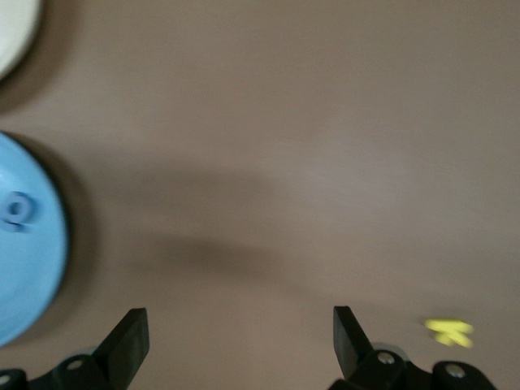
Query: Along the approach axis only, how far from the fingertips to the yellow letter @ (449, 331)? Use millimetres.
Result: That'd be 99 millimetres.
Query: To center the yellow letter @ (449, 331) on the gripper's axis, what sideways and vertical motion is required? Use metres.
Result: The gripper should go 0.176 metres right and 0.070 metres down.
